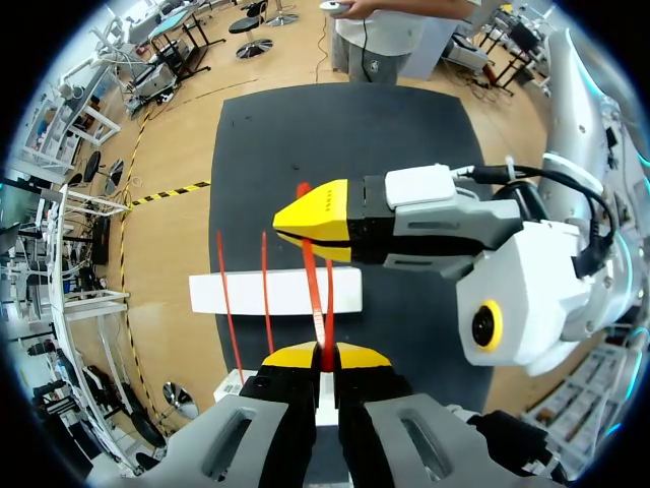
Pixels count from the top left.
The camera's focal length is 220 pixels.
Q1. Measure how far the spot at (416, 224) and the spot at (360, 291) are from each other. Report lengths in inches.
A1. roughly 8.6 inches

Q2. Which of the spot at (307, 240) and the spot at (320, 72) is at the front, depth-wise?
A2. the spot at (307, 240)

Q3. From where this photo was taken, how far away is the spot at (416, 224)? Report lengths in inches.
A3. roughly 3.7 inches

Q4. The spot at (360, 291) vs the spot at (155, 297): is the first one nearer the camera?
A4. yes

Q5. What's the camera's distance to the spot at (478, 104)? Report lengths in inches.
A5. roughly 50.6 inches

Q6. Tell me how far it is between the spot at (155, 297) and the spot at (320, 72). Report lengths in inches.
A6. roughly 82.6 inches

